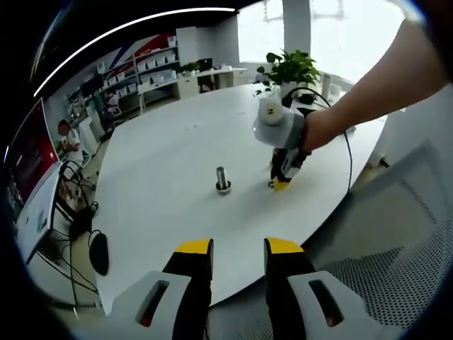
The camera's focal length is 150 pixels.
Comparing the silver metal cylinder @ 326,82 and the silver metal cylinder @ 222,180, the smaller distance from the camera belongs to the silver metal cylinder @ 222,180.
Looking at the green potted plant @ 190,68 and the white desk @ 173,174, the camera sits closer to the white desk.
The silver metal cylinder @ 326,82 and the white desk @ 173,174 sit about 123.5 centimeters from each other.
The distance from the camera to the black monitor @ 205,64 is 295.7 centimeters.
